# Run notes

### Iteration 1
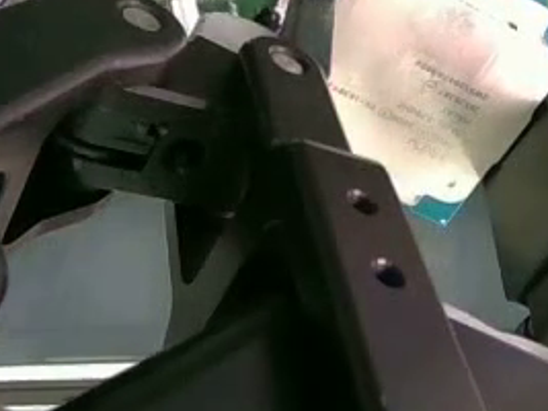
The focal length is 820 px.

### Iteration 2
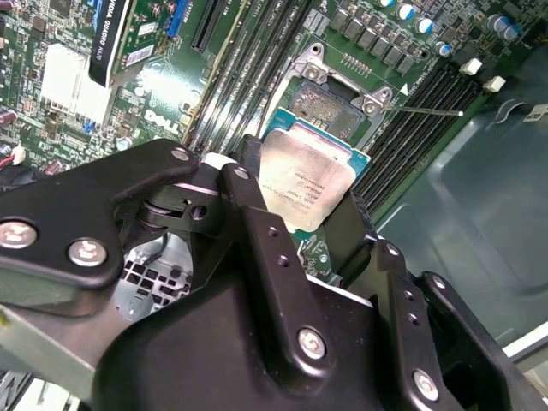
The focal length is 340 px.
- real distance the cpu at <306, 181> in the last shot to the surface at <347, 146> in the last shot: 23 mm
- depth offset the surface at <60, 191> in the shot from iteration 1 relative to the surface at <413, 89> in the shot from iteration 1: -43 mm
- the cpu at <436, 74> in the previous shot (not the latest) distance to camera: 146 mm
